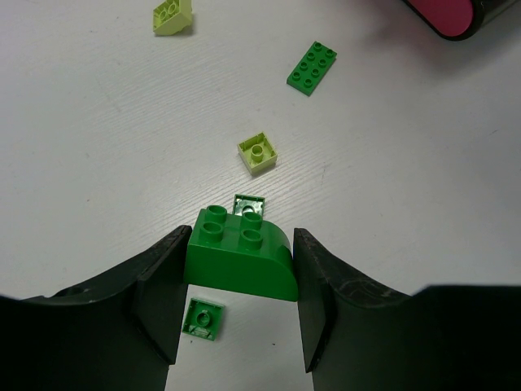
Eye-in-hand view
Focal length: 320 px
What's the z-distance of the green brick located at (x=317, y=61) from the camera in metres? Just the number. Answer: 0.378
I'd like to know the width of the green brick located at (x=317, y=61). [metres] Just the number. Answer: 0.032
